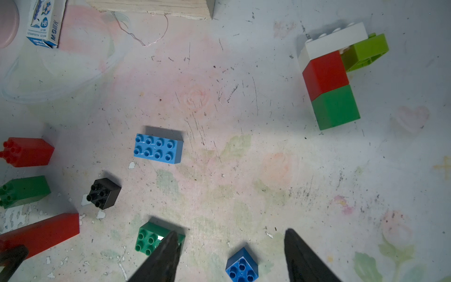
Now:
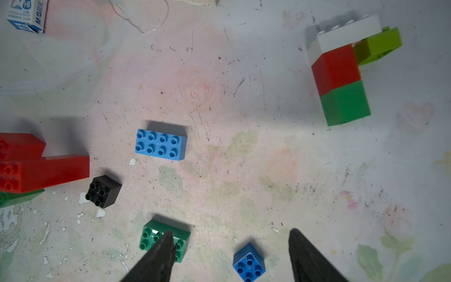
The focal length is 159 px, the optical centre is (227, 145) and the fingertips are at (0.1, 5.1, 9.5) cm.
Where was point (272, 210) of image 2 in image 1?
[266, 214]
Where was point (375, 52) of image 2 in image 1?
[362, 57]
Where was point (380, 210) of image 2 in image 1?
[377, 216]
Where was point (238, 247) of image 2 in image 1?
[231, 251]
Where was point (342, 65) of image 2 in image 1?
[330, 70]
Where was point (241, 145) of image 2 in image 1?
[235, 149]
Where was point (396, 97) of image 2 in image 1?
[388, 101]
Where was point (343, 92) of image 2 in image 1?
[332, 96]
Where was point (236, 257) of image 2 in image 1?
[230, 261]
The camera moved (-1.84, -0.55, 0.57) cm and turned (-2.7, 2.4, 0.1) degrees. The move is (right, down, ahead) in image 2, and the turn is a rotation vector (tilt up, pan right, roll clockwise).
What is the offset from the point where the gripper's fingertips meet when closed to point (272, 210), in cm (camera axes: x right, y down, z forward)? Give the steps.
Match in image 1: (266, 214)
Lens distortion: small
Without the rotation = (266, 214) rotated by (2.7, -2.4, -0.1) degrees = (258, 205)
Shift in x = 258 - 272 = -14 px
Pixels from centre = 258 - 227 = 31 px
Depth = (focal length × move right - pixels from centre × move ahead) / shift = (159 × (-1.84) - 31 × 0.57) / (-14) = (-292.56 - 17.67) / (-14) = -310.23 / (-14) = 22.2 cm
Right of the camera ≈ 6.3 cm
Down from the camera ≈ 8.4 cm
Offset = (right, down, depth) - fingertips = (6.3, 8.4, 22.2) - (0.1, 5.1, 9.5) = (6.2, 3.3, 12.7) cm
Between the fingers? no
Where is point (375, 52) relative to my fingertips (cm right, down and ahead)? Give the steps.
Match in image 1: (362, 57)
Lens distortion: small
Without the rotation = (362, 57) rotated by (2.7, -2.4, -0.1) degrees = (354, 50)
Shift in x = 354 - 375 = -21 px
Pixels from centre = 354 - 227 = 127 px
Depth = (focal length × move right - pixels from centre × move ahead) / shift = (159 × (-1.84) - 127 × 0.57) / (-21) = (-292.56 - 72.39) / (-21) = -364.95 / (-21) = 17.4 cm
Right of the camera ≈ 16.2 cm
Down from the camera ≈ -9.6 cm
Offset = (right, down, depth) - fingertips = (16.2, -9.6, 17.4) - (0.1, 5.1, 9.5) = (16.1, -14.7, 7.9) cm
Between the fingers? no
